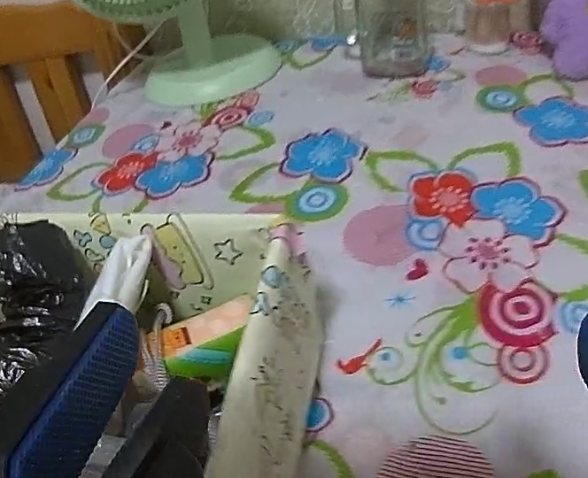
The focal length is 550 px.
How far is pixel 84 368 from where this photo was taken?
94 mm

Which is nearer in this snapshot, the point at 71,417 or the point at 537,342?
the point at 71,417

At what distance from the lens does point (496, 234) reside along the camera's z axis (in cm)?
36.2

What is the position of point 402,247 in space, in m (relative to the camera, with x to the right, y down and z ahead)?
(0.074, 0.006, 0.371)

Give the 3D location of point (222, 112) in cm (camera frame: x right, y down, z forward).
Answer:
(-7.8, -13.4, 57.4)

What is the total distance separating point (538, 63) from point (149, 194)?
1.447 feet

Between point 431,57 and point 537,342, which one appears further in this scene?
point 431,57

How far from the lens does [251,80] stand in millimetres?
611

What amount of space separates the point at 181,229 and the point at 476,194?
0.767 ft

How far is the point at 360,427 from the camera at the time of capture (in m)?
0.275

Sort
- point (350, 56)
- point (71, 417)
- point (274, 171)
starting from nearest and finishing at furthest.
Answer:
point (71, 417), point (274, 171), point (350, 56)

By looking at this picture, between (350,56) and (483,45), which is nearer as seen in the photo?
(483,45)

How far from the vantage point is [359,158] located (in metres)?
0.463

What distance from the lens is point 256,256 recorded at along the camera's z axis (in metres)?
0.273

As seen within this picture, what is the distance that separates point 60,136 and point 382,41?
618mm

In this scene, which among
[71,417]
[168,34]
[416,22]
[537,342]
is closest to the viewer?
[71,417]

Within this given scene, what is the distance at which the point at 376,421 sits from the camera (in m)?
0.276

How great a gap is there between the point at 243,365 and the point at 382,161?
0.295 m

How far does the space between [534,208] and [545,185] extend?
1.20 inches

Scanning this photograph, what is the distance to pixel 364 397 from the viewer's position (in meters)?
0.289

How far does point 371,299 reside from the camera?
0.342 meters

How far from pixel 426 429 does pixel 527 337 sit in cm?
8.3

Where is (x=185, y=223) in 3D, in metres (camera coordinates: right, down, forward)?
(-0.054, -0.007, 0.271)
